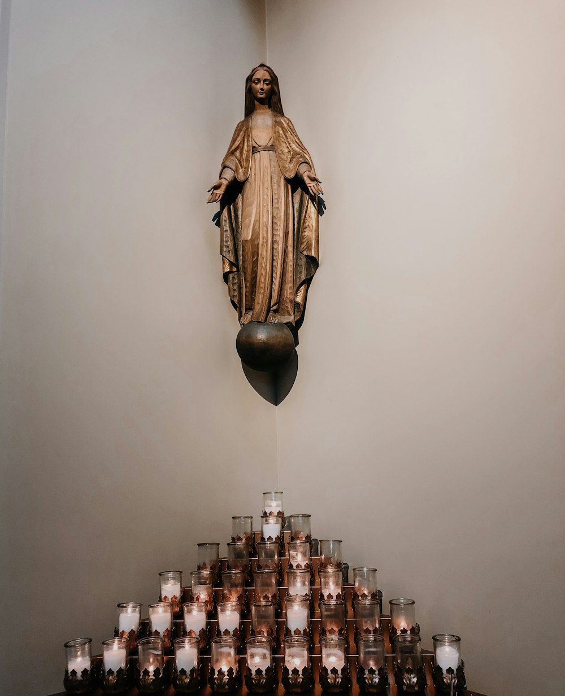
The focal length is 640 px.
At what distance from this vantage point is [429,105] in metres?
3.10

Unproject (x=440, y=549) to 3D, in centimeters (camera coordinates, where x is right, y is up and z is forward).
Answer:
(69, -88, 280)

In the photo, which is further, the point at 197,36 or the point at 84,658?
the point at 197,36

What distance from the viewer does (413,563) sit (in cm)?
289

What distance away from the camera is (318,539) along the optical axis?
9.98 feet

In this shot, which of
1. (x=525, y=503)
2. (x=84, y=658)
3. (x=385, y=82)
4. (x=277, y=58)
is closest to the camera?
(x=84, y=658)

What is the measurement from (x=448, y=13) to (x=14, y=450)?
2765 millimetres

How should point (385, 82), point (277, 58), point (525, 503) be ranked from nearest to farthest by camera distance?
point (525, 503)
point (385, 82)
point (277, 58)

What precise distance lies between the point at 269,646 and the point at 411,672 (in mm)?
439

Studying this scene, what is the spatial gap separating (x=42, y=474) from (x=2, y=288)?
2.54 feet

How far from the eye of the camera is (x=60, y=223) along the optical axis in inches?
111

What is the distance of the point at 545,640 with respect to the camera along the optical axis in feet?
7.91

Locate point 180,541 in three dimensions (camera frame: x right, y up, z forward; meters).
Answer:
(-0.49, -0.94, 3.11)

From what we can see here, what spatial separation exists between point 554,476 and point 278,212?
6.22 ft

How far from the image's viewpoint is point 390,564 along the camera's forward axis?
2.98m

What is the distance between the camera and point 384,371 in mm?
3156

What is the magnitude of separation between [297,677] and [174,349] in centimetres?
175

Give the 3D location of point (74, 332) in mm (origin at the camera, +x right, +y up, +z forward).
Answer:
(-914, 67, 2818)

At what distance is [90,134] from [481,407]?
2175 mm

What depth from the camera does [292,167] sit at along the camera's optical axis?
3445 millimetres

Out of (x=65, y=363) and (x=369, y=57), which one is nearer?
(x=65, y=363)

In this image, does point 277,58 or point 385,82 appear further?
point 277,58

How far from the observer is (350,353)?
3330 mm
